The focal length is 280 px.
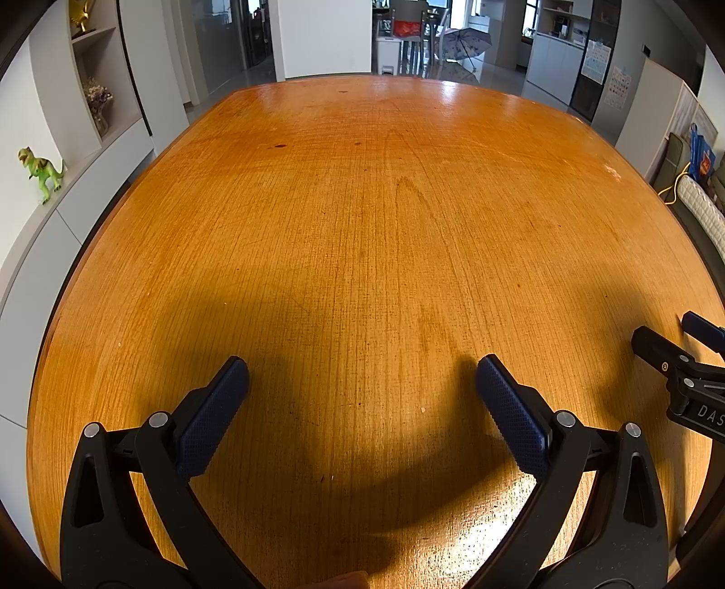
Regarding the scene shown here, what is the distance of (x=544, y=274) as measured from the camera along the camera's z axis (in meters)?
0.144

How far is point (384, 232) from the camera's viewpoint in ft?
0.521

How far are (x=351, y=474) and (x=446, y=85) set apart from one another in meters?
0.547

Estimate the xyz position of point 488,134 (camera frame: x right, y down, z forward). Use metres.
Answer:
(0.140, -0.178, 0.257)

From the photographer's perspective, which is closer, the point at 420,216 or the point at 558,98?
the point at 420,216

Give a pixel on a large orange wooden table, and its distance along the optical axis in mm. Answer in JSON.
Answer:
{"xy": [385, 218], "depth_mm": 166}

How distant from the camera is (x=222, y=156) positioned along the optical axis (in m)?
0.222

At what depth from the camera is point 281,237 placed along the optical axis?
15.7cm

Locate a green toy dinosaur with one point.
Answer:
(40,171)

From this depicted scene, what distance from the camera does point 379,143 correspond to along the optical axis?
0.738 feet

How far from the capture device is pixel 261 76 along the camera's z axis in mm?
2110

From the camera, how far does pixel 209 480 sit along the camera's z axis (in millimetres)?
83

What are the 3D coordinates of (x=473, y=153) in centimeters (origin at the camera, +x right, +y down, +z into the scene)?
(10.2, -12.9, 22.4)

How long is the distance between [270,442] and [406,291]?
92mm

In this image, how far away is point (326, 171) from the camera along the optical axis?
0.196 m

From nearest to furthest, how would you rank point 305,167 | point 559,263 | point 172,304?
point 172,304
point 559,263
point 305,167

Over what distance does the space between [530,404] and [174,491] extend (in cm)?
10.0

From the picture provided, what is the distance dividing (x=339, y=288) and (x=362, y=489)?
92 mm

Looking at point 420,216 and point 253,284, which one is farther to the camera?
point 420,216
